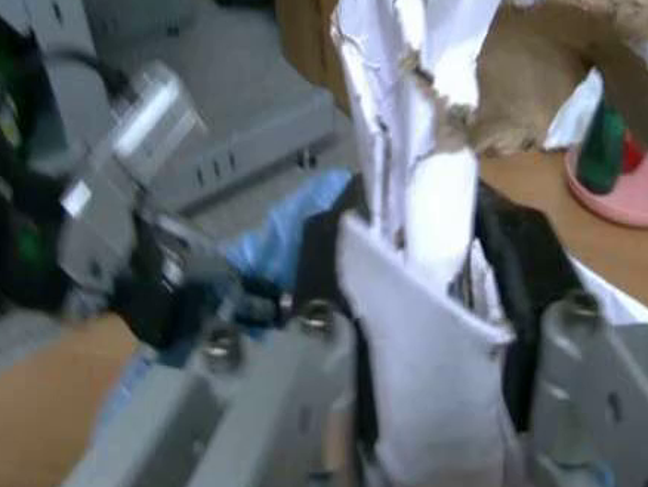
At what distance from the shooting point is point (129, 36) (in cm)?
142.4

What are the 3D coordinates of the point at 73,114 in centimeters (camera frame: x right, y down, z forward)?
(-34.8, -13.6, 68.1)

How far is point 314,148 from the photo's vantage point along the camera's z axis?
974 millimetres

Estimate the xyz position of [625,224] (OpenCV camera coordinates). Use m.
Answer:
(0.519, -0.024, 0.771)

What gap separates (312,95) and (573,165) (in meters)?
0.508

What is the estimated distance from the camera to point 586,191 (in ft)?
2.606

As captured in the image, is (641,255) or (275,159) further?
(275,159)

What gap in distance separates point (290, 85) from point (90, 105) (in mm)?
577

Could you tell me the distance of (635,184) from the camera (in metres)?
0.817

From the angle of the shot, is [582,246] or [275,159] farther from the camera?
[275,159]

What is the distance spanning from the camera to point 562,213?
80.3 centimetres

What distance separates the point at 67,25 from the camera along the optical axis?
0.631 m

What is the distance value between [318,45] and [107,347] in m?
0.661

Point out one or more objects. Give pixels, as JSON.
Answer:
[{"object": "paper", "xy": [434, 139]}]

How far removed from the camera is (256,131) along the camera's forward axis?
2.826ft

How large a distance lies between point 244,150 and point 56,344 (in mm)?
363

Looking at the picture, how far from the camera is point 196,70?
50.21 inches
